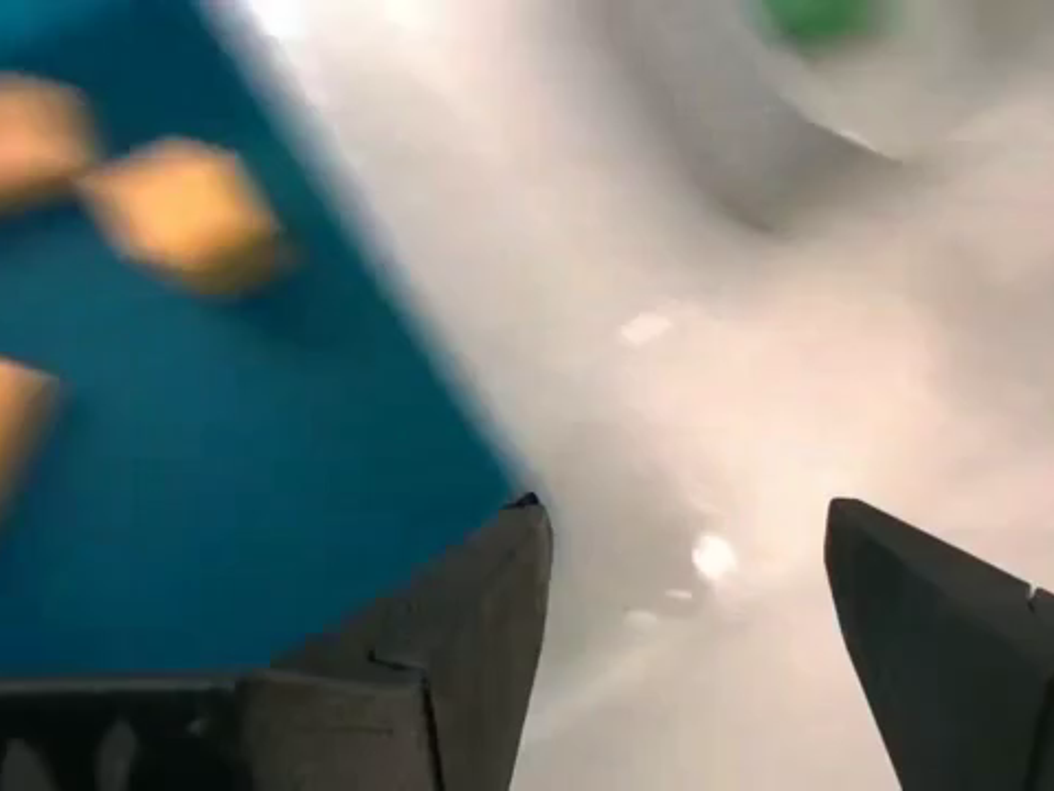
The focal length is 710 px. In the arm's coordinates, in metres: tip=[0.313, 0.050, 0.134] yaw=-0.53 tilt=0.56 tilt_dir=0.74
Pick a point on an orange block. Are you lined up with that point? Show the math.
Orange block: at (3, 128)
Going straight down, the gripper lands at: (581, 530)
Error right in the image ≈ -0.198 m
Error up in the image ≈ 0.133 m
Image right, in the arm's axes = (cos(yaw), sin(yaw)) = (cos(-0.53), sin(-0.53)) = (0.863, -0.506)
Image up, in the arm's axes = (-sin(yaw), cos(yaw)) = (0.506, 0.863)
Move = error right × image right + error up × image up = -0.198 × (0.863, -0.506) + 0.133 × (0.506, 0.863) = (-0.104, 0.215) m
Goal = tip + move = (0.313, 0.050) + (-0.104, 0.215) = (0.209, 0.265) m
Length of the move = √((-0.104)² + 0.215²) = 0.239 m
Lined up (within 0.02 m)? 0.239 ≥ 0.02, so no
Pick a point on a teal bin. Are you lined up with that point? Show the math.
Teal bin: at (266, 469)
Going straight down, the gripper lands at: (581, 530)
Error right in the image ≈ -0.109 m
Error up in the image ≈ 0.021 m
Image right, in the arm's axes = (cos(yaw), sin(yaw)) = (cos(-0.53), sin(-0.53)) = (0.863, -0.506)
Image up, in the arm's axes = (-sin(yaw), cos(yaw)) = (0.506, 0.863)
Move = error right × image right + error up × image up = -0.109 × (0.863, -0.506) + 0.021 × (0.506, 0.863) = (-0.083, 0.073) m
Goal = tip + move = (0.313, 0.050) + (-0.083, 0.073) = (0.230, 0.123) m
Length of the move = √((-0.083)² + 0.073²) = 0.111 m
Lined up (within 0.02 m)? 0.111 ≥ 0.02, so no
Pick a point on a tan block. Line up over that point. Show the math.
Tan block: at (178, 209)
Going straight down, the gripper lands at: (581, 530)
Error right in the image ≈ -0.128 m
Error up in the image ≈ 0.096 m
Image right, in the arm's axes = (cos(yaw), sin(yaw)) = (cos(-0.53), sin(-0.53)) = (0.863, -0.506)
Image up, in the arm's axes = (-sin(yaw), cos(yaw)) = (0.506, 0.863)
Move = error right × image right + error up × image up = -0.128 × (0.863, -0.506) + 0.096 × (0.506, 0.863) = (-0.062, 0.148) m
Goal = tip + move = (0.313, 0.050) + (-0.062, 0.148) = (0.251, 0.198) m
Length of the move = √((-0.062)² + 0.148²) = 0.160 m
Lined up already (within 0.02 m)? 0.160 ≥ 0.02, so no
